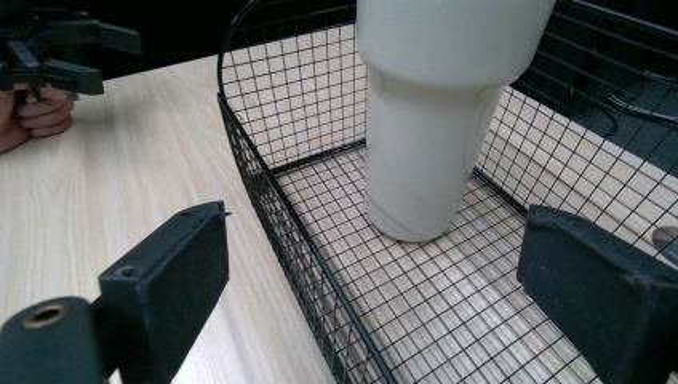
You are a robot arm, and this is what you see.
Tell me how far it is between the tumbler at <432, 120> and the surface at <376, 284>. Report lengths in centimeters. 13.0 centimeters or so.
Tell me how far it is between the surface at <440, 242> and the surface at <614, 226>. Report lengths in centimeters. 15.2 centimeters or so.
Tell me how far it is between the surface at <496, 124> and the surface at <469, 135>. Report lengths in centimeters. 22.4 centimeters or so.
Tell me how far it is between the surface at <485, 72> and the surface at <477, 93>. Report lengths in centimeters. 1.5 centimeters or so.
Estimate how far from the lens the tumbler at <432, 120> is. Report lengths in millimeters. I'd estimate 190 millimeters.
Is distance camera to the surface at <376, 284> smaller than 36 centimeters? Yes.
